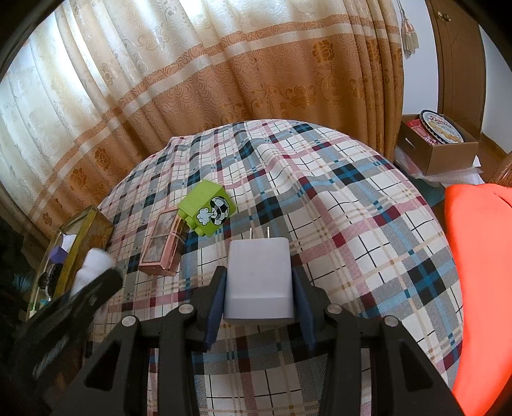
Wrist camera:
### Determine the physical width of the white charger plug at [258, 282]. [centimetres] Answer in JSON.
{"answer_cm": 3.6}

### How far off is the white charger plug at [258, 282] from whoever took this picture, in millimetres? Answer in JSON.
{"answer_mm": 105}

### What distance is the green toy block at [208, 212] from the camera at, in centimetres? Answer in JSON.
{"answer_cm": 16.5}

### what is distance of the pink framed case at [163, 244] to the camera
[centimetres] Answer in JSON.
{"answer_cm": 16.6}

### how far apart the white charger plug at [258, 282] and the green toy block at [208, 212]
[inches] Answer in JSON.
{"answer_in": 3.3}

